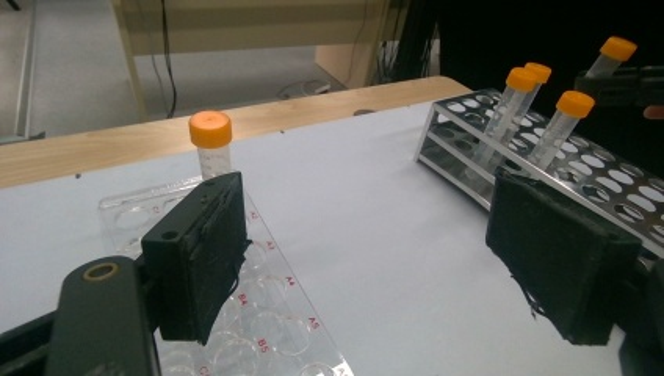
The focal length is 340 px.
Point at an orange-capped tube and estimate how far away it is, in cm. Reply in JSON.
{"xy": [210, 124], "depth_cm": 17.0}
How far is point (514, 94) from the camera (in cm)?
27.5
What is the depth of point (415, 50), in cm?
145.0
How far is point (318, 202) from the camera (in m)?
0.314
